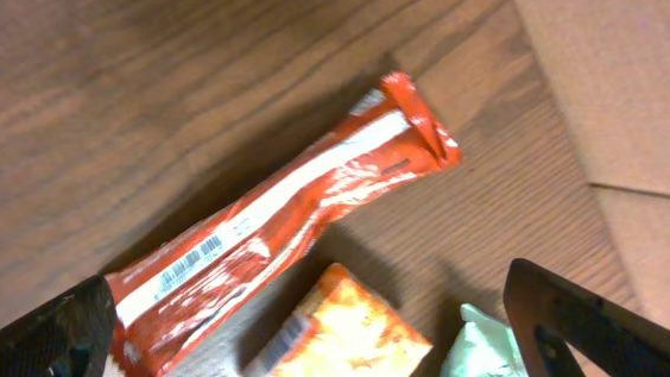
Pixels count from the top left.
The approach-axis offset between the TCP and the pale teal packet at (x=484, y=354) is 0.065 meters.
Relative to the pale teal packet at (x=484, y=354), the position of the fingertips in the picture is higher.
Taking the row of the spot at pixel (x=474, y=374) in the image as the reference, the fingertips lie above it.
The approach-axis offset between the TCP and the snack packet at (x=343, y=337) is 0.046 meters.
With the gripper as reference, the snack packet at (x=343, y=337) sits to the right.
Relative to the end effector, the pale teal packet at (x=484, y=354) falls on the right.
